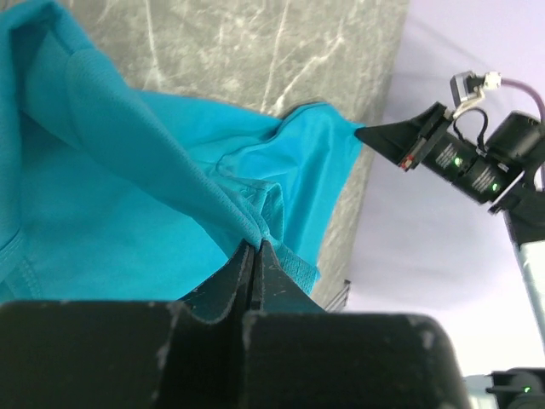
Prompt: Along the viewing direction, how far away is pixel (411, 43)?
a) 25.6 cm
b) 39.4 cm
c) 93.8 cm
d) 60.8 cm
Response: d

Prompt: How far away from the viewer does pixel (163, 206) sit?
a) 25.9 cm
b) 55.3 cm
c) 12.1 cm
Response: a

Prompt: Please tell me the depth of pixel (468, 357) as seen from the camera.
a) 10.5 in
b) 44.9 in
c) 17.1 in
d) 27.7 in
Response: d

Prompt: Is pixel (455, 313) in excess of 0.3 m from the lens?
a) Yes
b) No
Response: a

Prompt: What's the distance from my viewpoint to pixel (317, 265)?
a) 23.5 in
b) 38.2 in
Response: a

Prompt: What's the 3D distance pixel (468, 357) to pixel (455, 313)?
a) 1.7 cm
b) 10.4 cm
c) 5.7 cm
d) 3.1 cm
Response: b

